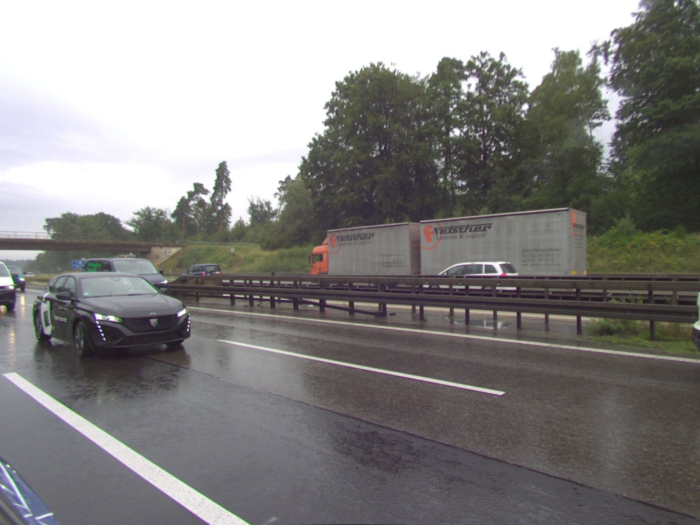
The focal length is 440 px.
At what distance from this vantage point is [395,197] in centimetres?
5425

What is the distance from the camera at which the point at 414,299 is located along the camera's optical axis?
1165cm

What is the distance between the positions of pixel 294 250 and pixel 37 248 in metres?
44.7

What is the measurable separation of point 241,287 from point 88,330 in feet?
42.8

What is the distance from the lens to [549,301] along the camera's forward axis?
924 centimetres

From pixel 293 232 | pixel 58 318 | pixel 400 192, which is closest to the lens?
pixel 58 318

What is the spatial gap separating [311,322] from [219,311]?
543 cm

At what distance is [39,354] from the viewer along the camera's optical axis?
25.8 ft

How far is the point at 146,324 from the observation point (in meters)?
7.85

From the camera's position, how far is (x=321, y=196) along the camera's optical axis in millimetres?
61344

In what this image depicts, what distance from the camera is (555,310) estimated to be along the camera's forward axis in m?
9.27

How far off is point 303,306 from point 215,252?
6457 centimetres

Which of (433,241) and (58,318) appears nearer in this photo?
(58,318)

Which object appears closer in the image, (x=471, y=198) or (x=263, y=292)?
(x=263, y=292)

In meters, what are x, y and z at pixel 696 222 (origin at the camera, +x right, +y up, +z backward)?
(28.50, 3.20, -35.48)

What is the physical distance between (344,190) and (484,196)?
17.8 m

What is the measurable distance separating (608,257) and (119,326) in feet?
62.7

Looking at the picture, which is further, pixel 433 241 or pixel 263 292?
pixel 433 241

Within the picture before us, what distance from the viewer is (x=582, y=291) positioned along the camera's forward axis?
10776 millimetres

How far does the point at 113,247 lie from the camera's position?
7844 centimetres

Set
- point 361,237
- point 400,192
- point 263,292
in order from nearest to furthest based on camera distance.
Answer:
point 263,292 → point 361,237 → point 400,192

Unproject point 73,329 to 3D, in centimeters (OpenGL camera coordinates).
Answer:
(-478, -112, -761)

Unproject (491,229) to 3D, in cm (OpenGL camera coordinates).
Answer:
(739, 170, -2270)
